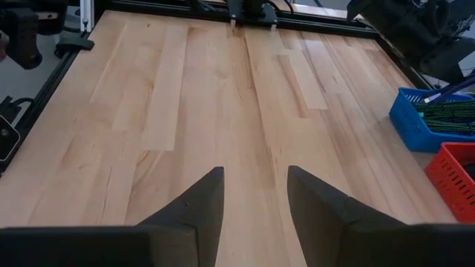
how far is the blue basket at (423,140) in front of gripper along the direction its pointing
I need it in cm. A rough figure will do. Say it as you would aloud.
twenty-six centimetres
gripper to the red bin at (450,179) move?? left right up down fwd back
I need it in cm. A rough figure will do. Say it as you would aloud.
thirty centimetres to the right / twelve centimetres down / twenty centimetres forward
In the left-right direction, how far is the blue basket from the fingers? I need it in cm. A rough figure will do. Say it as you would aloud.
twenty-nine centimetres to the right
